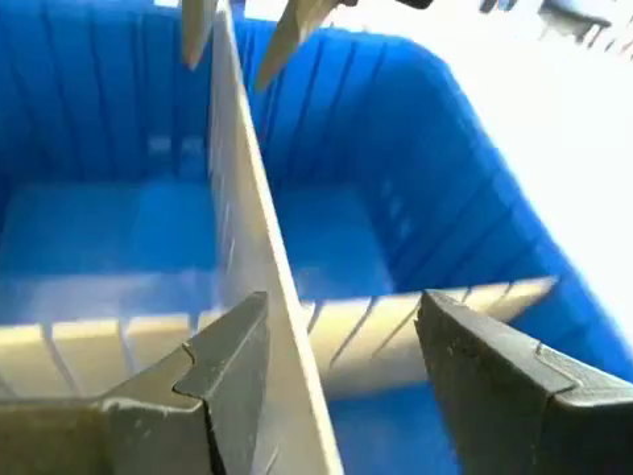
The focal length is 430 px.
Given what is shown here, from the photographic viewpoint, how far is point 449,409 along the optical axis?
0.088 meters

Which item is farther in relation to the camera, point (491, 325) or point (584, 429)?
point (491, 325)

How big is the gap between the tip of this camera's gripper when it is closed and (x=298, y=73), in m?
0.269

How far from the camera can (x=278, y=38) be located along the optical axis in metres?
0.213

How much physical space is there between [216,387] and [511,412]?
4.6cm

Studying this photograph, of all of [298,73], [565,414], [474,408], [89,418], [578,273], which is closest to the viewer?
[89,418]

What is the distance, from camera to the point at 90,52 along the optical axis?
286mm

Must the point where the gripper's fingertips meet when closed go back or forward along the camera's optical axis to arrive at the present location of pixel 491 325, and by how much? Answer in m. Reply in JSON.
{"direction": "back", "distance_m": 0.026}

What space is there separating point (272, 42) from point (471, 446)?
0.653ft

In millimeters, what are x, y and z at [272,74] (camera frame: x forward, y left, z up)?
(221, 23, 85)

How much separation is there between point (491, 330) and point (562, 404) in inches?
0.99

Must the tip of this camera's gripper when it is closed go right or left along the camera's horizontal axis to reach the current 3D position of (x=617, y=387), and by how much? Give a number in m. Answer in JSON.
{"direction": "right", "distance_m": 0.035}

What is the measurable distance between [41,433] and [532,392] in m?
0.060

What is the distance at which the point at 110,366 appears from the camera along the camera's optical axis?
0.583 ft

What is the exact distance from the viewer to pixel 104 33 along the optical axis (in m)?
0.280

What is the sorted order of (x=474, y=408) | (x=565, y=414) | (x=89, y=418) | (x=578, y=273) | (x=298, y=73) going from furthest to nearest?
(x=298, y=73)
(x=578, y=273)
(x=474, y=408)
(x=565, y=414)
(x=89, y=418)

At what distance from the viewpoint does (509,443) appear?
6.7cm

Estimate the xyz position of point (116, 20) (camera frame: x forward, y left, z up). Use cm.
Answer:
(27.5, 13.1, 14.3)

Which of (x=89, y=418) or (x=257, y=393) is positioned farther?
(x=257, y=393)

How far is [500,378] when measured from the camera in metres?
0.069

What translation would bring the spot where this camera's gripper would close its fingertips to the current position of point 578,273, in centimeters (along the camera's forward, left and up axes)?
(11.8, -13.1, -0.1)

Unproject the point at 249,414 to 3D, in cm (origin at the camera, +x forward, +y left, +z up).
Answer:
(8.1, 1.3, -3.4)

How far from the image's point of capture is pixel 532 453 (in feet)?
0.203

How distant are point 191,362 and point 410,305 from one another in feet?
0.487

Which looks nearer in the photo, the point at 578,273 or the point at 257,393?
the point at 257,393

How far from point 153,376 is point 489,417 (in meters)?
0.056

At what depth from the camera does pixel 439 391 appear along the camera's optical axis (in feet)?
0.302
